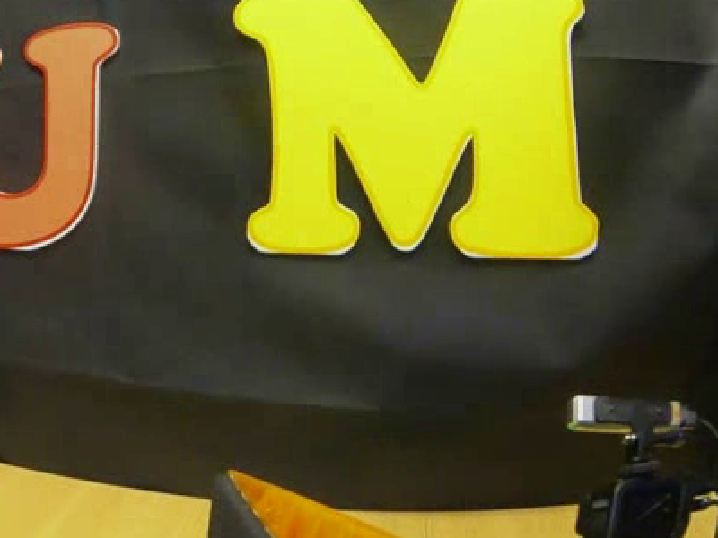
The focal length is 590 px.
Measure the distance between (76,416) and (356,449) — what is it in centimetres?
30.7

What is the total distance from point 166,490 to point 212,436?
107 mm

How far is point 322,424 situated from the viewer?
55.6cm

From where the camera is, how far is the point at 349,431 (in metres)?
0.559

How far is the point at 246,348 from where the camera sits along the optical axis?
0.537 meters

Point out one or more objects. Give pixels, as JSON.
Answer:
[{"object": "stand", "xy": [634, 485]}]

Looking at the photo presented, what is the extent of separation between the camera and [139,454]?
570 millimetres

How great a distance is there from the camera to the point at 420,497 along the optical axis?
0.579m

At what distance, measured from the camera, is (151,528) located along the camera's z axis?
1.706 feet

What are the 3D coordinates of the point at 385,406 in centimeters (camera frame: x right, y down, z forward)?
(3.4, 14.8, 55.2)

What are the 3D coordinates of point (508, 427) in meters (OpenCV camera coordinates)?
(0.167, 0.176, 0.559)

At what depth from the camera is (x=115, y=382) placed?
546 mm

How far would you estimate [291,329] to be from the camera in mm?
532
